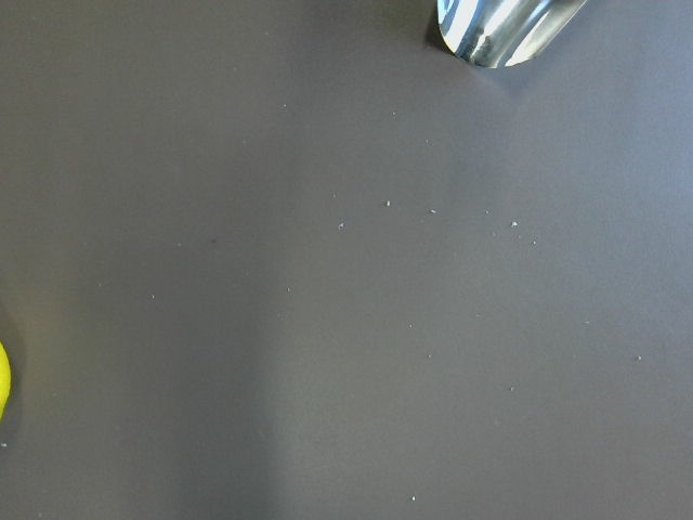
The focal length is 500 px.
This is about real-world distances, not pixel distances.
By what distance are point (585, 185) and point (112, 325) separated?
30.9 cm

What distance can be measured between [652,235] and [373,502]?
0.25m

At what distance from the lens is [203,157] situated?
304 millimetres

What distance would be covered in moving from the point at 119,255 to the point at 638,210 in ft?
1.07

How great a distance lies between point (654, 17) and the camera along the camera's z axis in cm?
31.1

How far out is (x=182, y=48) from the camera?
0.30 metres

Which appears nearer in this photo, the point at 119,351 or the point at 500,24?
the point at 500,24

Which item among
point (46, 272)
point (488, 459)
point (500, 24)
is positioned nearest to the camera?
point (500, 24)

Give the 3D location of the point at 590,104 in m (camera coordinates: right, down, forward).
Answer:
(0.152, -0.097, 0.314)

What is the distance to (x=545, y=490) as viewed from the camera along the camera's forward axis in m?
0.33

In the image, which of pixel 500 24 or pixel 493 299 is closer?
pixel 500 24

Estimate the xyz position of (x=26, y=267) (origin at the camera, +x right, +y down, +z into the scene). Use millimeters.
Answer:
(-196, 5, 304)

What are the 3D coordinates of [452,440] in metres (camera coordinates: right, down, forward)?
(0.068, 0.118, 0.326)

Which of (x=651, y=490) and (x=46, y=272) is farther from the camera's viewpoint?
(x=651, y=490)

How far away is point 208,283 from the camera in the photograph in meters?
0.31

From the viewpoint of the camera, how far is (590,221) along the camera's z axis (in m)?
0.32

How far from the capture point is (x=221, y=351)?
1.029 feet

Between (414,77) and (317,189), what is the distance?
9.0cm

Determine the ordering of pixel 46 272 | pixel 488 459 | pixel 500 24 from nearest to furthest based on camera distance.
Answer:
1. pixel 500 24
2. pixel 46 272
3. pixel 488 459

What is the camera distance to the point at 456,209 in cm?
31.4

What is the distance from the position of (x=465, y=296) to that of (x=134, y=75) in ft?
0.80

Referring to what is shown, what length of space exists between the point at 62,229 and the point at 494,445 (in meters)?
0.30

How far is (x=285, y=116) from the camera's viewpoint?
305 mm
